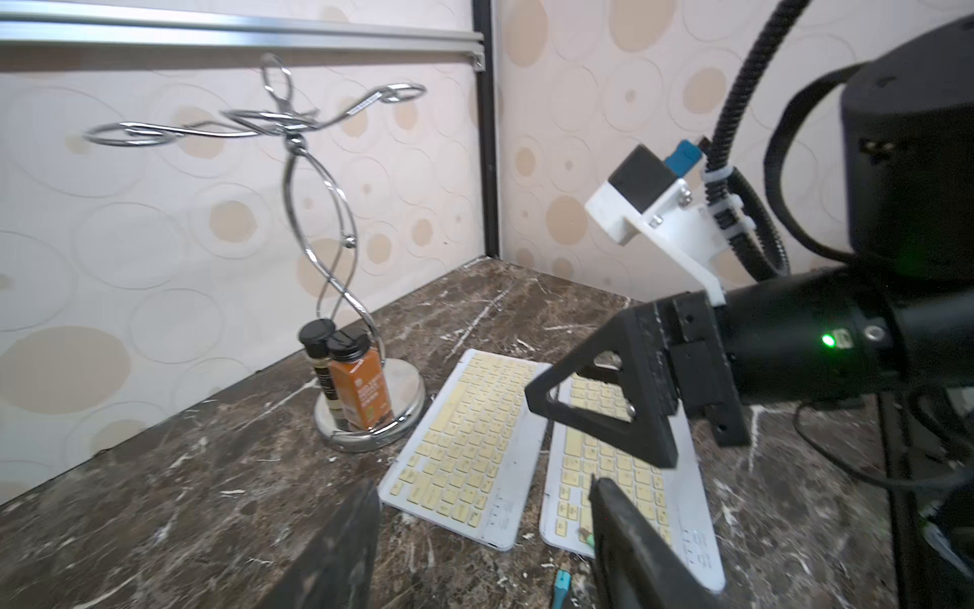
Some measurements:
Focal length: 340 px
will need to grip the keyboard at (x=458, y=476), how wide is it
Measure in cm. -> approx. 14.8 centimetres
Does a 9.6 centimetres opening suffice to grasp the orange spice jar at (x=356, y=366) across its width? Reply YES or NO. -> YES
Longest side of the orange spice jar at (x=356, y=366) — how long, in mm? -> approx. 112 millimetres
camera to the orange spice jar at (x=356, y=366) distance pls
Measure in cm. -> approx. 36.3 centimetres
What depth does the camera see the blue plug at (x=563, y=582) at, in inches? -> approx. 10.9 inches
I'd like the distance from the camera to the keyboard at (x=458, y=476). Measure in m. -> approx. 0.361 metres
